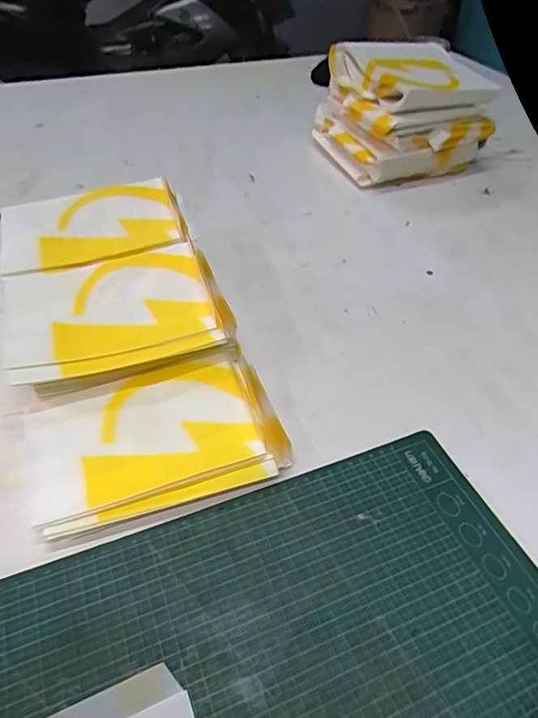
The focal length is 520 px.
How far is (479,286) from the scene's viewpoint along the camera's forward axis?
63.5 centimetres

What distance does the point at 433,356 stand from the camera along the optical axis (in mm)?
531

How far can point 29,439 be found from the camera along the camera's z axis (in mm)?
424

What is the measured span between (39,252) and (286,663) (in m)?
0.451

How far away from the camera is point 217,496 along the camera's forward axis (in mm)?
401

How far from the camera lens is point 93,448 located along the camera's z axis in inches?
16.21

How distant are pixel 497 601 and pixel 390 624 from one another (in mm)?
77

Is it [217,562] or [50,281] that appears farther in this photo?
[50,281]

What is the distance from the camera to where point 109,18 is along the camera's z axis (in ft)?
6.718

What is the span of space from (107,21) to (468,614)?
243.0 cm

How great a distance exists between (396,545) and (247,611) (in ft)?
0.385

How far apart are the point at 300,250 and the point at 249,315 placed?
0.154 metres

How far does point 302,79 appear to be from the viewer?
117.8 centimetres

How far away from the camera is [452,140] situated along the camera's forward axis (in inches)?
31.37

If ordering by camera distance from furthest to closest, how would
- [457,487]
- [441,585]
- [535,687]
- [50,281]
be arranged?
[50,281] > [457,487] > [441,585] > [535,687]

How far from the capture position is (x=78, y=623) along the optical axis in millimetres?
337

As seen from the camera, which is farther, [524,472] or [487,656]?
[524,472]

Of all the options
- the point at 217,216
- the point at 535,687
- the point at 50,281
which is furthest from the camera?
the point at 217,216

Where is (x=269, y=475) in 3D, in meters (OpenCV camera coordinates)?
(0.000, 0.091, 0.409)

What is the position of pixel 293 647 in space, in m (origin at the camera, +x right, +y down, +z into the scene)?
(0.016, 0.182, 0.329)

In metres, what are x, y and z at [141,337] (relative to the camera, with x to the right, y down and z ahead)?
(-0.110, -0.018, 0.448)

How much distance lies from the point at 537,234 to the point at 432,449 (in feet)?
1.425

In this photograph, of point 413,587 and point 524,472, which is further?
point 524,472
